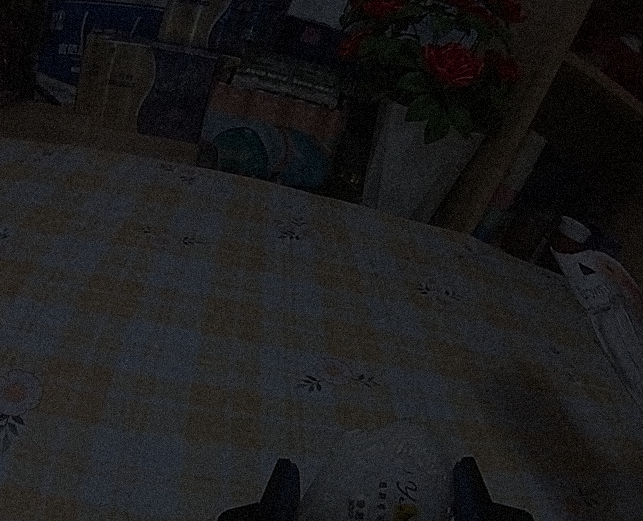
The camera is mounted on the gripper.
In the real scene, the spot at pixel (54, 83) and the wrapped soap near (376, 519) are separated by one hundred two centimetres, point to point.
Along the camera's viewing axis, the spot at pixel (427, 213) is seventy-six centimetres out.
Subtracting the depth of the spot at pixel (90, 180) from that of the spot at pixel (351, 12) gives twenty centimetres.
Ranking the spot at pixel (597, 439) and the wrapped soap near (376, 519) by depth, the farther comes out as the spot at pixel (597, 439).
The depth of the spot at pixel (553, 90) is ninety-two centimetres.
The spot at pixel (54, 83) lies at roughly eighty-one centimetres from the camera.
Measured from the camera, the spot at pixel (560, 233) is eighty centimetres away.
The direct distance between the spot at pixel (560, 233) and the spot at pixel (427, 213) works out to twenty-eight centimetres.
